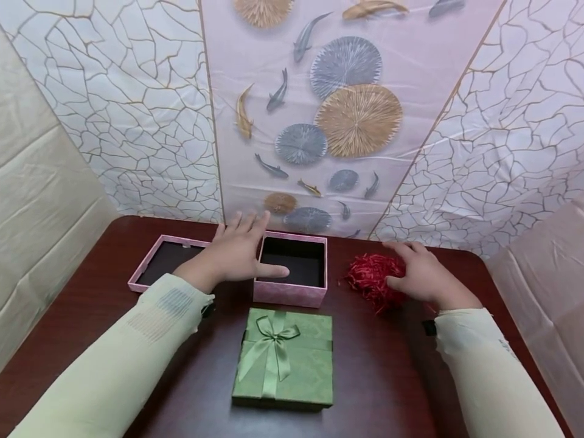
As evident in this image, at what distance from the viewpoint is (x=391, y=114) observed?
19.70 inches

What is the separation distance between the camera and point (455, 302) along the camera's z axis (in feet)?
1.505

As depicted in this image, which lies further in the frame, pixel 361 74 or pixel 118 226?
pixel 118 226

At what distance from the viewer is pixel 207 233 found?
758mm

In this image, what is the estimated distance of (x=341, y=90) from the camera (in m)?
0.472

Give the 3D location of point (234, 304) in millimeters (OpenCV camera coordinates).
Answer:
(-123, 204, 638)

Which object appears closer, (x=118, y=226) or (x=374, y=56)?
(x=374, y=56)

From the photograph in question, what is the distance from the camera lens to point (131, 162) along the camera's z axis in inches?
24.81

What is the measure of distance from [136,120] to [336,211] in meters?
0.457

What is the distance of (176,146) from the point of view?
584 mm

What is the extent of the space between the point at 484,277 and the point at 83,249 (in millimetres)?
1013

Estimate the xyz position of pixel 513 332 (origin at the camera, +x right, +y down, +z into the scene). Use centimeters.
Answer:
(52.5, 29.9, 67.3)

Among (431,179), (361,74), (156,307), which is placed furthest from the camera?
(431,179)

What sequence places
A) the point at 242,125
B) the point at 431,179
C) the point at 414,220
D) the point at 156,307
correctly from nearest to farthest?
the point at 156,307 < the point at 242,125 < the point at 431,179 < the point at 414,220

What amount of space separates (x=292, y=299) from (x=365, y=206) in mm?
293

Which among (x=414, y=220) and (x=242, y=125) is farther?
(x=414, y=220)

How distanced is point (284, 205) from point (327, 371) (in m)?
0.396

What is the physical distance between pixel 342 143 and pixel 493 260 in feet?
1.872

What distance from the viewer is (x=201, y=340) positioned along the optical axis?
58.5cm

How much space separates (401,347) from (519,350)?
314 millimetres

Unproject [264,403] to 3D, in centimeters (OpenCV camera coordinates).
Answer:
(-4.1, 30.2, 43.9)

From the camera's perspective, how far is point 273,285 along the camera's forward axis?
1.911 ft

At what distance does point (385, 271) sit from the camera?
0.659 meters
